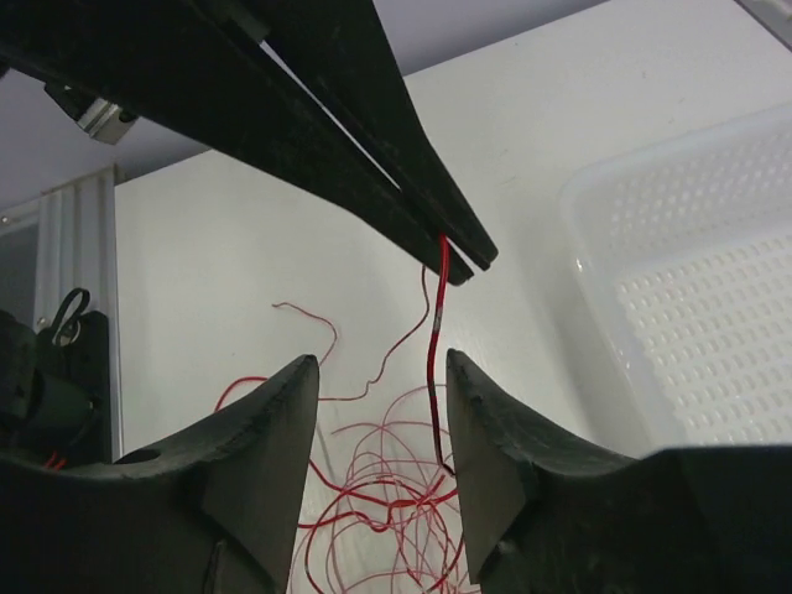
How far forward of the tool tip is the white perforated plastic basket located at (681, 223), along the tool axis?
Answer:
19.6 centimetres
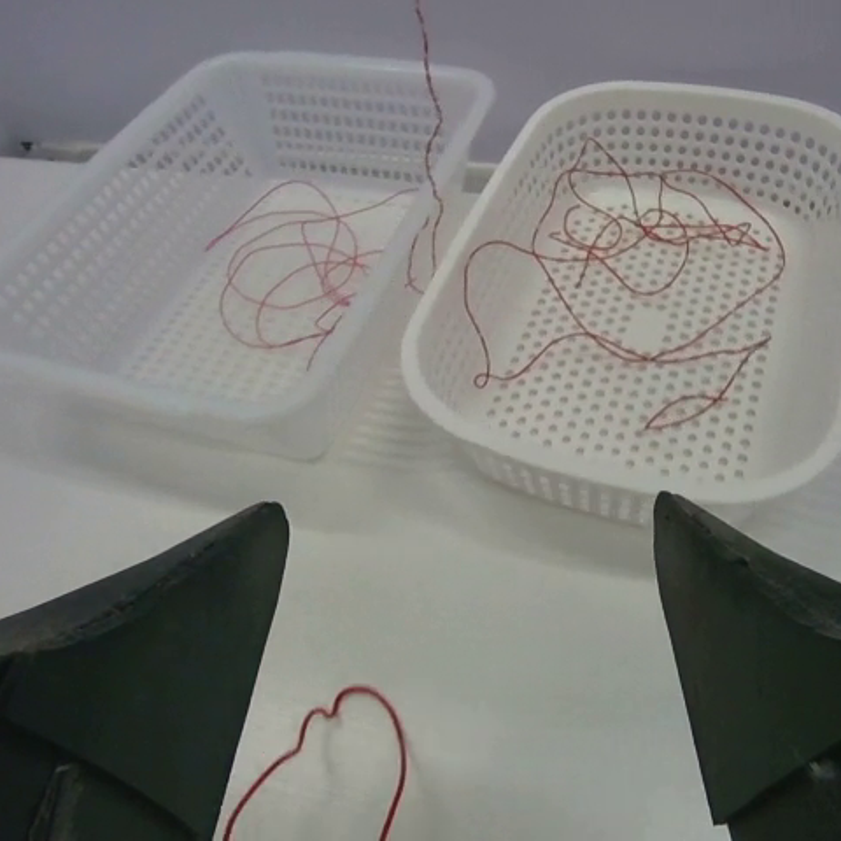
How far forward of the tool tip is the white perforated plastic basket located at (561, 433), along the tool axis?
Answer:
19.9 centimetres
